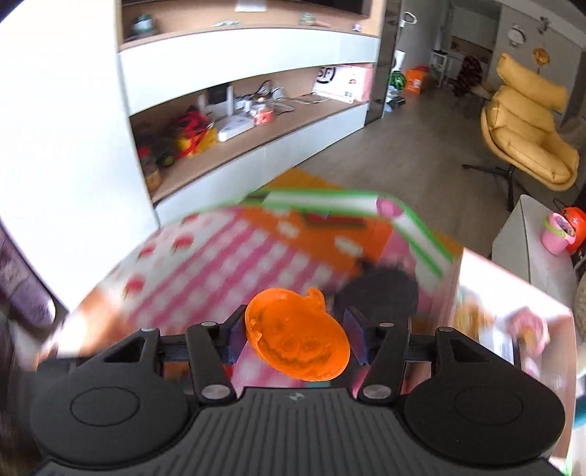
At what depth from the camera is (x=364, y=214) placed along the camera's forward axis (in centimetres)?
39.3

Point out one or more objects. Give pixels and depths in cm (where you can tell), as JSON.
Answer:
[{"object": "orange bucket", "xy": [578, 227]}, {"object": "orange translucent pumpkin-shaped toy", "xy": [296, 333], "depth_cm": 11.5}]

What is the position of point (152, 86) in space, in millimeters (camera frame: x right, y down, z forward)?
(-417, -463, 605)

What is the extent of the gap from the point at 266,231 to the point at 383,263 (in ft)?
0.51

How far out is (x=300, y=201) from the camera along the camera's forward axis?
15.88 inches

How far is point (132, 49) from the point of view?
1.556ft

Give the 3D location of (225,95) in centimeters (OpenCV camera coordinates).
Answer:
(-34.5, -72.7, 113.9)

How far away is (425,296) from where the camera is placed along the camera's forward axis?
0.985 ft

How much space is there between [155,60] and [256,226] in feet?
2.09

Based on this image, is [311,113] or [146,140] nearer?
[146,140]

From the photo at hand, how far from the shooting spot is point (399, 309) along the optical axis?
22.4 centimetres

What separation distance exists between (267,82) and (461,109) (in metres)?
3.17

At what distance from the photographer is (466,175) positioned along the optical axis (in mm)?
1635

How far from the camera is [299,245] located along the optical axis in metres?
0.34

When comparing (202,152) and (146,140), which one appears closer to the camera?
(146,140)

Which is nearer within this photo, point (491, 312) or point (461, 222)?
point (491, 312)

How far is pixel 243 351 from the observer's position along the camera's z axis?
0.806 ft

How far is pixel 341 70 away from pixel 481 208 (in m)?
1.27
